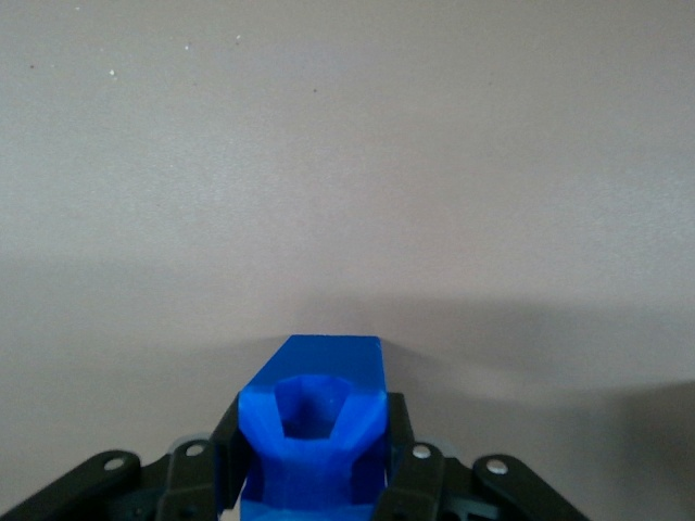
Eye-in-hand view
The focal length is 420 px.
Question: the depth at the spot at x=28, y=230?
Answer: About 21.7 cm.

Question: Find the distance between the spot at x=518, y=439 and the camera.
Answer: Looks like 20.4 cm.

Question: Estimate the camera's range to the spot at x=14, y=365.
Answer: Approximately 21.8 cm.

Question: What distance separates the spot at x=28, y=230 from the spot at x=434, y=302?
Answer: Looks like 21.3 cm.

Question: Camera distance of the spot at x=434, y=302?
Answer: I'd estimate 20.5 cm.

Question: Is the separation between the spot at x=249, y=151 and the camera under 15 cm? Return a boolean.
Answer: false

